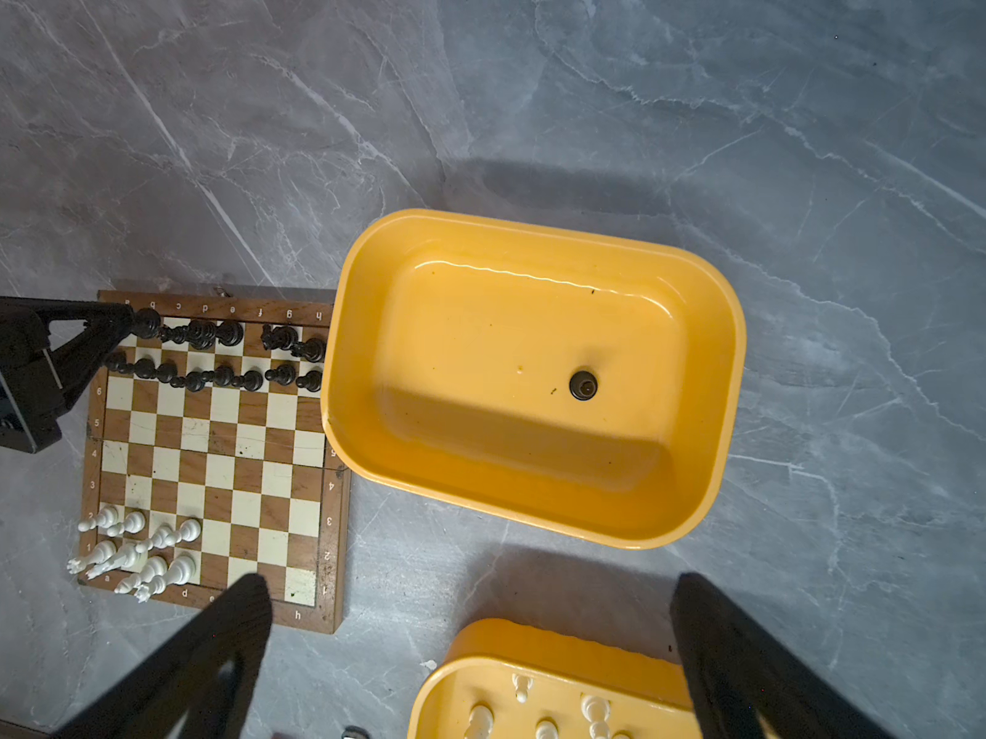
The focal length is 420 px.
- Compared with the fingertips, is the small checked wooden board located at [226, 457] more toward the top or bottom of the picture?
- top
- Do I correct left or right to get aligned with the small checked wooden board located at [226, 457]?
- left
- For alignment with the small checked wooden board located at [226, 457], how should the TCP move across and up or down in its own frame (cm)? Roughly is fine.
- 19cm left, 13cm down
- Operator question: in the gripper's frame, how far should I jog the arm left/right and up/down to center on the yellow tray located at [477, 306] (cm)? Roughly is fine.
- 1cm right, 2cm down
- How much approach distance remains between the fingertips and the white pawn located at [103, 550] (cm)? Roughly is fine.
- 18cm
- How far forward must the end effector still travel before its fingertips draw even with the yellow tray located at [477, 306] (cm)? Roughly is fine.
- 24cm
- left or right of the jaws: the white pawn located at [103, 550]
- left
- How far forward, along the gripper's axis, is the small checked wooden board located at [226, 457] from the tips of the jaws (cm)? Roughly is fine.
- 21cm
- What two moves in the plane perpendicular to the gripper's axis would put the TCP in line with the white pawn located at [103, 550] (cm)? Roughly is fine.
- 30cm left, 20cm down
